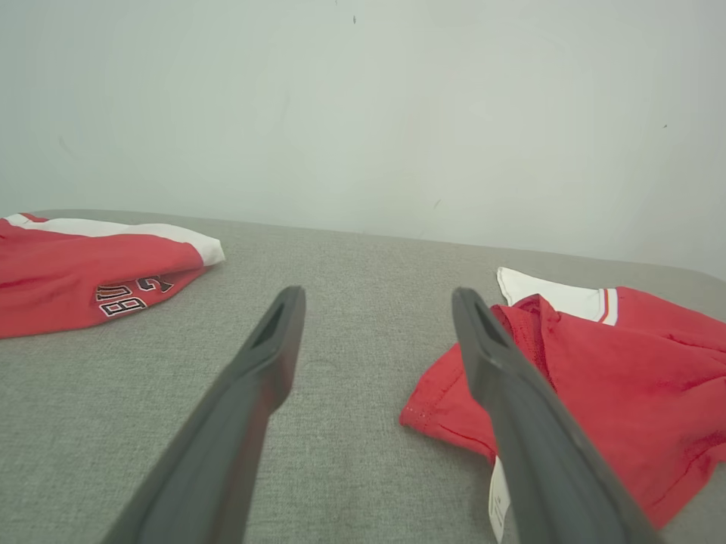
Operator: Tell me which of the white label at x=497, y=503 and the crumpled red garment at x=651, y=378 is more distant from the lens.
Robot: the crumpled red garment
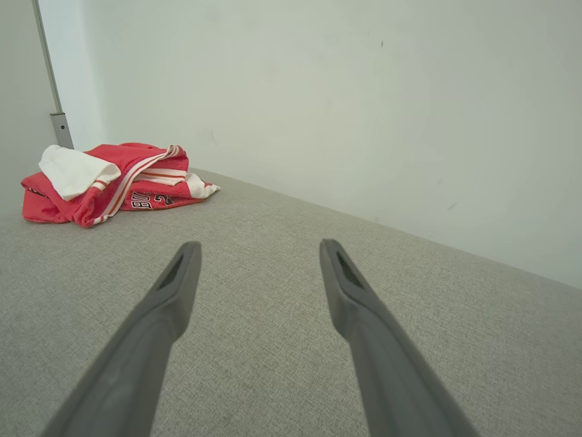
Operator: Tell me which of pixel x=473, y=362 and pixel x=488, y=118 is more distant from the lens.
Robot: pixel x=488, y=118
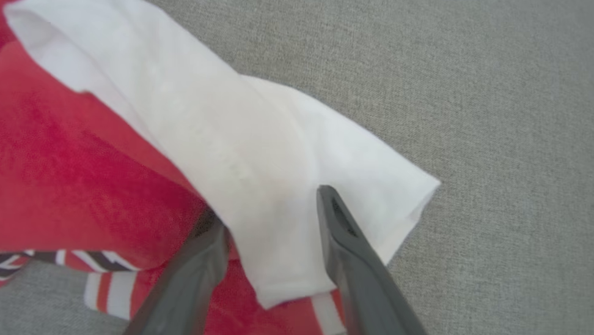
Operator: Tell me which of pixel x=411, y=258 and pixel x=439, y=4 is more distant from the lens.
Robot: pixel x=439, y=4
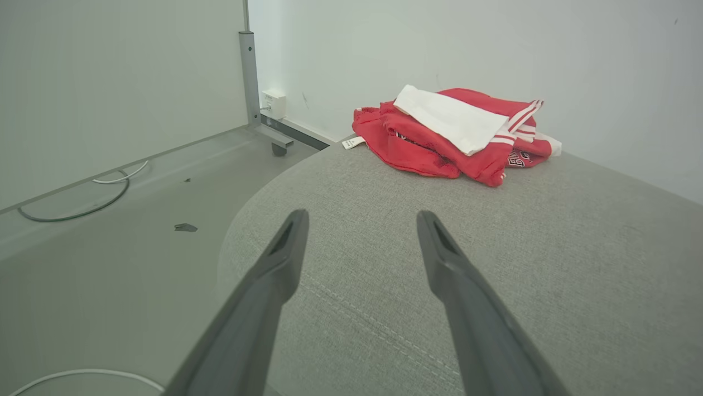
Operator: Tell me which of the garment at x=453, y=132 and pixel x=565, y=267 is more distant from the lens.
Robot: the garment at x=453, y=132
